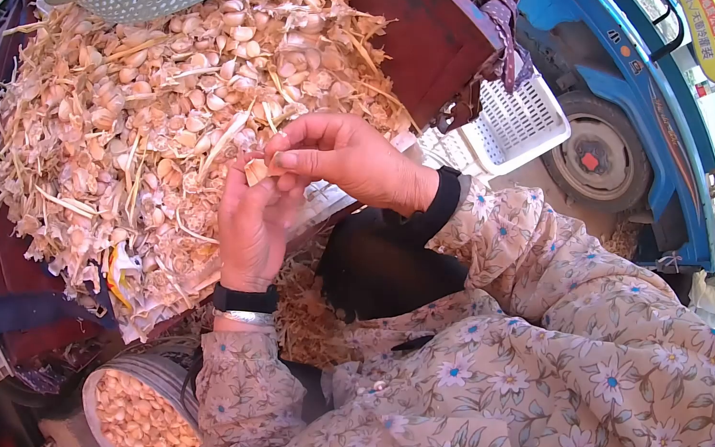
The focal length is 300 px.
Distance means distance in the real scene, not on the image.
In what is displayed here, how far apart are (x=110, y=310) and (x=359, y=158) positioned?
1.082 ft

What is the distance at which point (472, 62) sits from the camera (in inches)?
8.78

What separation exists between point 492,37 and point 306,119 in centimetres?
17.5

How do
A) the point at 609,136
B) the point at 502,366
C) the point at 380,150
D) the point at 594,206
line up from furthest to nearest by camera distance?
the point at 594,206 > the point at 609,136 > the point at 380,150 > the point at 502,366

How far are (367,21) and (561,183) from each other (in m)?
1.024

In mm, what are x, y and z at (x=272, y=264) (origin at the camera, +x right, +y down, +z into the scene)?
(-82, 39, 275)

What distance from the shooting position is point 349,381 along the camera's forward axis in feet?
1.071

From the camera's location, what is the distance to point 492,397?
14.8cm

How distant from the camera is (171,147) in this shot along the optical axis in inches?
11.24

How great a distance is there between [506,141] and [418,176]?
82.3cm

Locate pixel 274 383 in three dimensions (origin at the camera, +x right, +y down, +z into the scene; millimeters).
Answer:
(-77, 148, 236)

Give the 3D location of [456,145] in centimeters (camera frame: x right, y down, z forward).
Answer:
(22.2, -17.6, 61.9)

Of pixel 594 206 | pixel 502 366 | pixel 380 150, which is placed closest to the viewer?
pixel 502 366

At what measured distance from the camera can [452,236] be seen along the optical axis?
245mm

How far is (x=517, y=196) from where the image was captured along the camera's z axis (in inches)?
9.20

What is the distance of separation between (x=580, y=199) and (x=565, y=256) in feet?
3.379

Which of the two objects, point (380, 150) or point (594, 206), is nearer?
point (380, 150)

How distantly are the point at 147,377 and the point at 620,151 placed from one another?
1.332 metres

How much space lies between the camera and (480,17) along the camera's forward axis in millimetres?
194

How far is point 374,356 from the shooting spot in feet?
1.217

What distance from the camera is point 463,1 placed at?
0.193 m

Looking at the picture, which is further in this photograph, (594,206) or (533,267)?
(594,206)

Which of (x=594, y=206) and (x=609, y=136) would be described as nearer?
(x=609, y=136)
